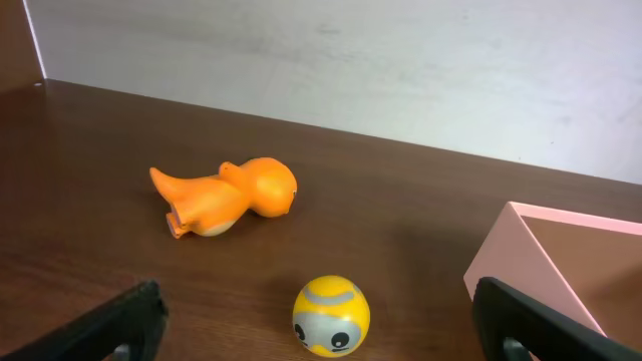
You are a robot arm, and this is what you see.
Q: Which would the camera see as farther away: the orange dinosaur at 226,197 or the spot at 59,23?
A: spot at 59,23
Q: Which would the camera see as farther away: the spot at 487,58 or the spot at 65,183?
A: spot at 487,58
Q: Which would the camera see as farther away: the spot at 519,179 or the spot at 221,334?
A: spot at 519,179
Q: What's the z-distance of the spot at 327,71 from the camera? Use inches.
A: 22.7
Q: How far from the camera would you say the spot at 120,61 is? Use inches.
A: 23.6
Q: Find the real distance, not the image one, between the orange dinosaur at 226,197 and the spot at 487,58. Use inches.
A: 19.2
